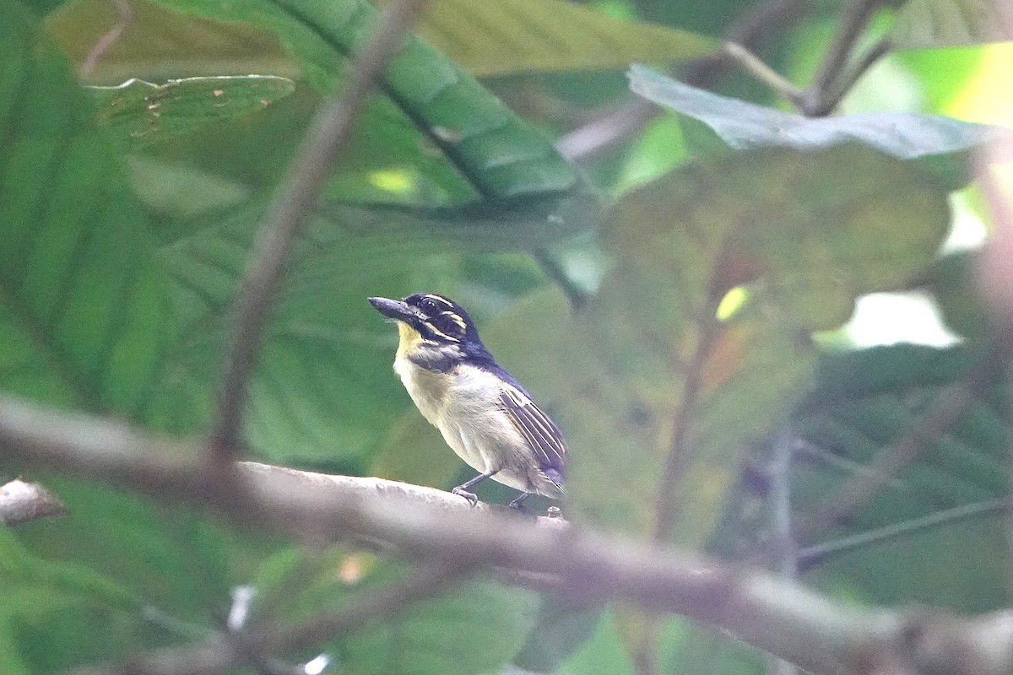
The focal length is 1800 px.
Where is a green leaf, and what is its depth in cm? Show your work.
Position in the image: (824, 132)
Endpoints: (632, 87), (1006, 132)
Span in the image = √((1006 − 632)² + (132 − 87)²) = 377 px
Physical span ≈ 13.4 cm
Depth = focal length × physical span / span in the image = 1800 × 13.4 / 377 = 64.0 cm
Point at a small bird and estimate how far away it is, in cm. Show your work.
Position in the image: (474, 399)
Endpoints: (385, 298), (553, 498)
Span in the image = √((553 − 385)² + (498 − 298)²) = 261 px
Physical span ≈ 9.7 cm
Depth = focal length × physical span / span in the image = 1800 × 9.7 / 261 = 66.9 cm
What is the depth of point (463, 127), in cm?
74.1
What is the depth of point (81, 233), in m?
0.527
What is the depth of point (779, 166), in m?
0.458
